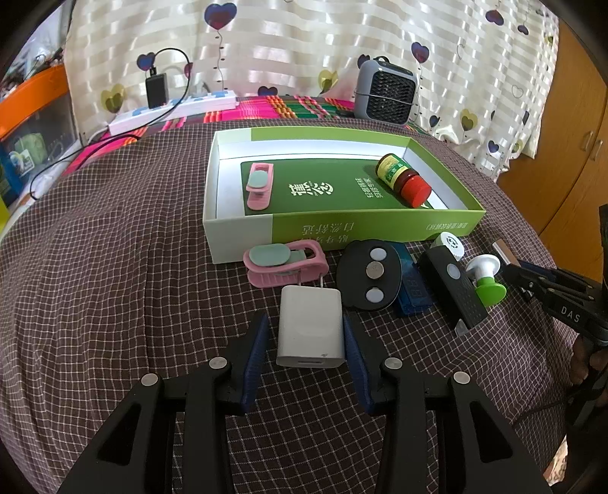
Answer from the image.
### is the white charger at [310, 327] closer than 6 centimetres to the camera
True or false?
false

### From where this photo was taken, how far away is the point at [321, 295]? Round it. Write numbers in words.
twelve centimetres

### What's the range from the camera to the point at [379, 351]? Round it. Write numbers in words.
eight centimetres

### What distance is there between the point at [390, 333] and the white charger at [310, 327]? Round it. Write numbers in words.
five centimetres

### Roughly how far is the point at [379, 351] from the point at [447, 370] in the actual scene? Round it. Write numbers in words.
seven centimetres

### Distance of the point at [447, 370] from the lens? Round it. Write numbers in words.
eleven centimetres

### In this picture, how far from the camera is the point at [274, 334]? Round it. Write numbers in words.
twelve centimetres

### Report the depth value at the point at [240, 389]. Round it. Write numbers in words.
seven centimetres

